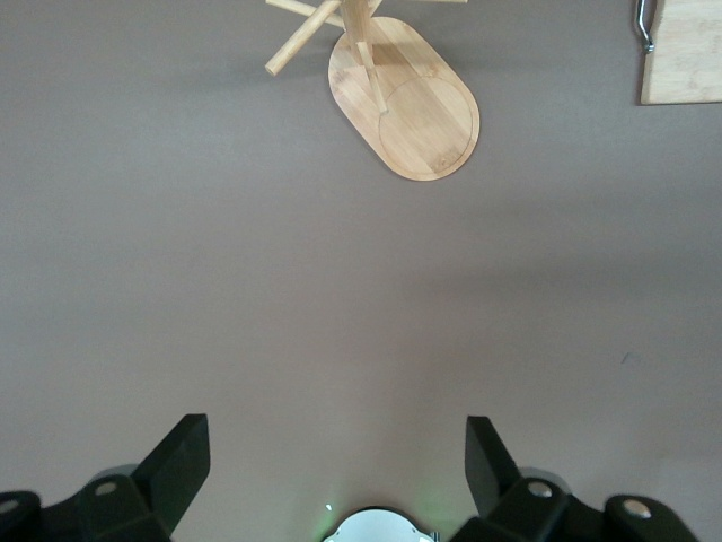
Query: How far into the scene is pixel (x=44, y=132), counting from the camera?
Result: About 586 millimeters
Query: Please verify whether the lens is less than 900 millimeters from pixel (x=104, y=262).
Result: Yes
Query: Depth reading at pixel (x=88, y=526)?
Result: About 91 millimeters
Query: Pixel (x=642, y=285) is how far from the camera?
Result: About 611 millimeters
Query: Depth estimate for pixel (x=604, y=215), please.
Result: About 589 millimeters
